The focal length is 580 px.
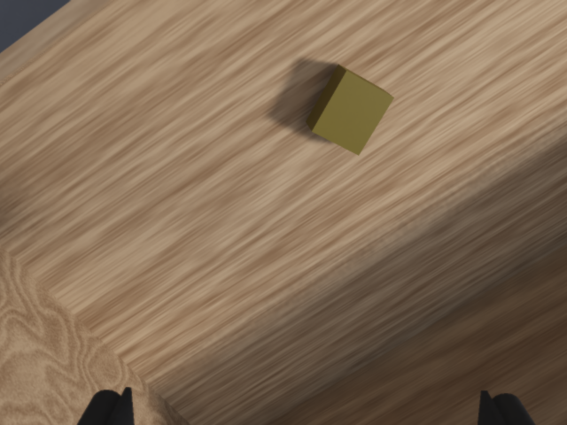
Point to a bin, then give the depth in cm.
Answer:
(283, 238), 22.3 cm

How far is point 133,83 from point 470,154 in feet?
0.413

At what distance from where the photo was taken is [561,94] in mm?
214

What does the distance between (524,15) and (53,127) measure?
0.166 meters

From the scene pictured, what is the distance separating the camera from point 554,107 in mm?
216

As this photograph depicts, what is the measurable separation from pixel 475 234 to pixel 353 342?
0.069 meters

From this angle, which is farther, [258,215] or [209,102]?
[258,215]

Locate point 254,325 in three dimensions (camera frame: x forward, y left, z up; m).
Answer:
(0.238, 0.012, -0.047)

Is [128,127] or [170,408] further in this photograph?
[170,408]

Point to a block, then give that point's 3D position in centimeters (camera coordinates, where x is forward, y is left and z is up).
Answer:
(348, 110), at (19.2, -2.2, 3.4)

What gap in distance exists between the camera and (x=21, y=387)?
0.577ft

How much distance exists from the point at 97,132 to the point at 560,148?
173mm

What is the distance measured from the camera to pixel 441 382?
22.5 centimetres

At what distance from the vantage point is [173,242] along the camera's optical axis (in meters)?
0.217

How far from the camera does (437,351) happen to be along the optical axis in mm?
238

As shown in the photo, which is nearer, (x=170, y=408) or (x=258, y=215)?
(x=258, y=215)

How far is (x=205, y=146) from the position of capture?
8.02 inches

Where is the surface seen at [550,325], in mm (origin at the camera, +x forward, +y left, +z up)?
(216, -100, -42)

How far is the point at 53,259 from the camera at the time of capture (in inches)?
8.42
